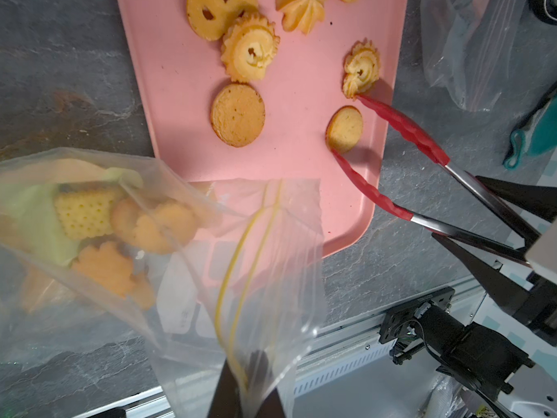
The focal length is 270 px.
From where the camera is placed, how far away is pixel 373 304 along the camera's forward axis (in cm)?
45.0

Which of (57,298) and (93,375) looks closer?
(57,298)

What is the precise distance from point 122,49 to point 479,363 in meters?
0.573

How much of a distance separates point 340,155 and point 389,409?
27.81 inches

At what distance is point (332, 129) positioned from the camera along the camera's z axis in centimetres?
25.6

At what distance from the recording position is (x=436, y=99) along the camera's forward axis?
0.336 metres

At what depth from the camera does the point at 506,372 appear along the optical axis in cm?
43.2

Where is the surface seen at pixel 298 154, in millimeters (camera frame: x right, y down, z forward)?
(16, -45, 250)

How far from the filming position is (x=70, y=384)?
211mm

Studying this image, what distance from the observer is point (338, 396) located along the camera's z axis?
520 mm

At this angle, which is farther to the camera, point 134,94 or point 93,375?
point 93,375

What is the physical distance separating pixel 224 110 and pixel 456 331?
0.515 metres

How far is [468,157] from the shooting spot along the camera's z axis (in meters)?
0.429

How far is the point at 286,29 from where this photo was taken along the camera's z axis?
19.9 cm

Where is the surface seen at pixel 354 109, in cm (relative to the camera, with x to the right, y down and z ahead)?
(6.7, -8.5, 26.2)

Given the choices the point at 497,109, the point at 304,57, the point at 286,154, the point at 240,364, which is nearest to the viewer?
the point at 240,364

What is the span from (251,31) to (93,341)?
247mm

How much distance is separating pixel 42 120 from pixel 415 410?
106.1cm

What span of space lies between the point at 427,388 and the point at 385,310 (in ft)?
1.679

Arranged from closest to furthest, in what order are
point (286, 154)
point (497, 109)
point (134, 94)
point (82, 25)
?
point (82, 25), point (134, 94), point (286, 154), point (497, 109)

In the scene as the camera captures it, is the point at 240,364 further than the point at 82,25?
No

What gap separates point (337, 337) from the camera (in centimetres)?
43.0

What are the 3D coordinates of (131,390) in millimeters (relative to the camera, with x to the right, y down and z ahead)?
(-144, 167, 250)
